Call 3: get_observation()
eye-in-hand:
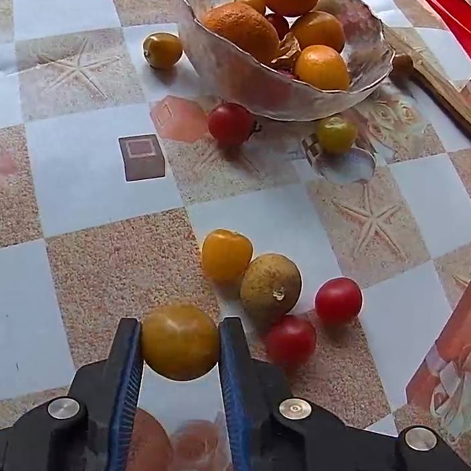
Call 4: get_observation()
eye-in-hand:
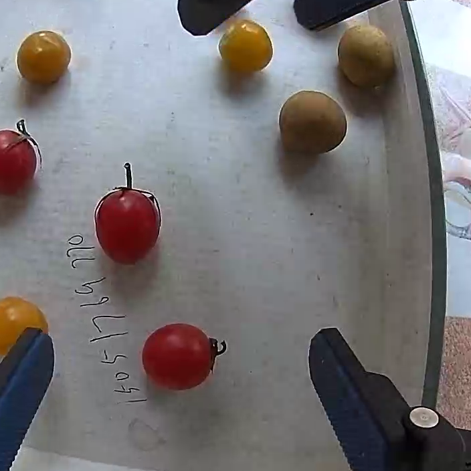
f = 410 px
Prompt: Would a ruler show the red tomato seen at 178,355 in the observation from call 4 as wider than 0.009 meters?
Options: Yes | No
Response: Yes

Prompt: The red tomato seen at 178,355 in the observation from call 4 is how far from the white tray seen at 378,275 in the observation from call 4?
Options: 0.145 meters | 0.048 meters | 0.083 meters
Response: 0.083 meters

